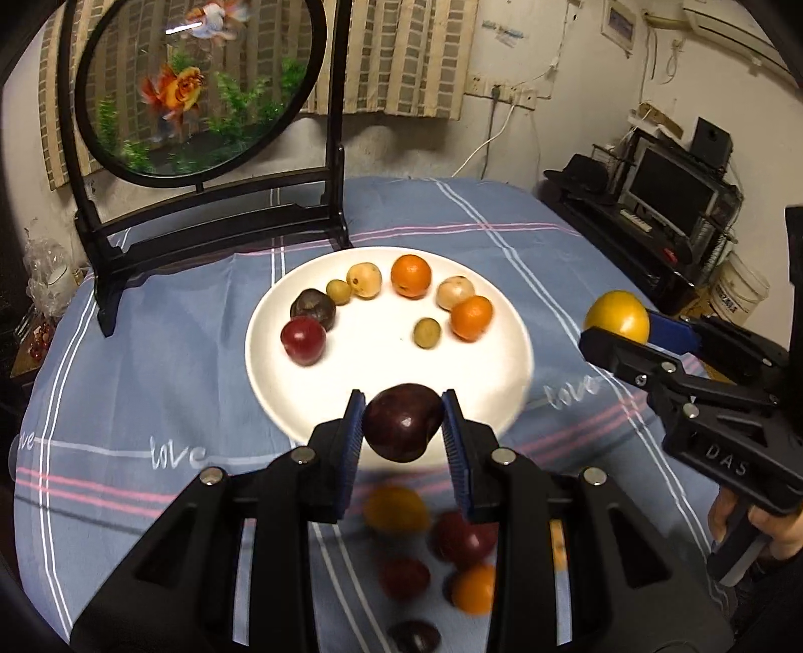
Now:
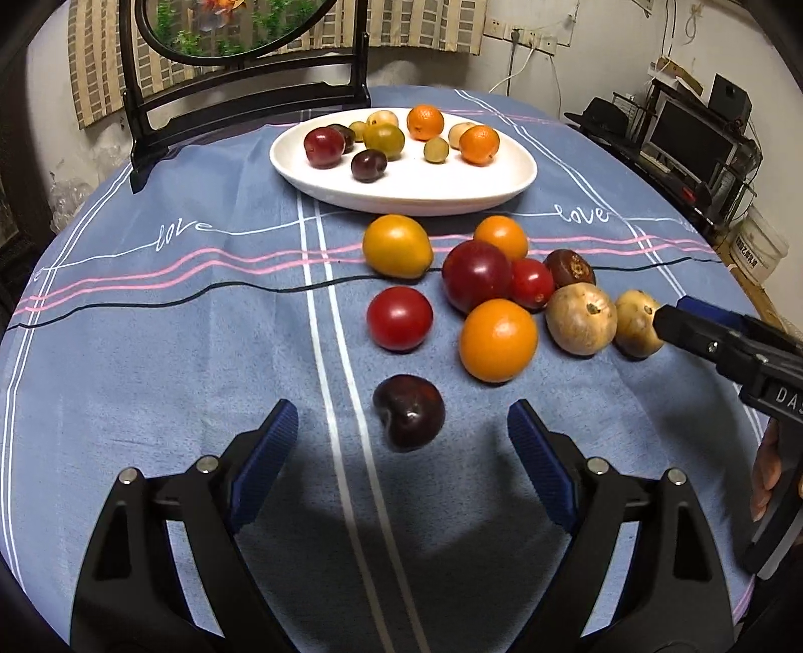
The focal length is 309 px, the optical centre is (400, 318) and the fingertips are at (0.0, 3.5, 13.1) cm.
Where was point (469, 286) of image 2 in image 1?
[461, 554]
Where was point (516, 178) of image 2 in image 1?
[510, 363]
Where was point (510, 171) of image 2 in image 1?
[504, 350]
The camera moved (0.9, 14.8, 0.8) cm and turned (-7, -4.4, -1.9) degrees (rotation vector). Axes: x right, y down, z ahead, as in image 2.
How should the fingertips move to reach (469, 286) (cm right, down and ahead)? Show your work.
In image 1: (461, 554)
Lens distortion: too large to triangulate
Depth ≈ 15.1 cm
Right of the camera = (x - centre x) · depth / focal length = (469 - 400) · 15.1 / 309 = 3.4 cm
Down from the camera = (y - centre y) · depth / focal length = (286 - 318) · 15.1 / 309 = -1.6 cm
From the fingertips = (right, down, depth) - fingertips = (3.4, -1.6, 15.1) - (0.0, 3.5, 13.1) = (3.4, -5.1, 2.0) cm
Between the fingers? no
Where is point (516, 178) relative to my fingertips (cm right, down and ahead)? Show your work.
In image 1: (510, 363)
Lens distortion: too large to triangulate
Depth ≈ 25.5 cm
Right of the camera ≈ 10.9 cm
Down from the camera ≈ -13.2 cm
From the fingertips = (right, down, depth) - fingertips = (10.9, -13.2, 25.5) - (0.0, 3.5, 13.1) = (10.9, -16.7, 12.4) cm
Between the fingers? no
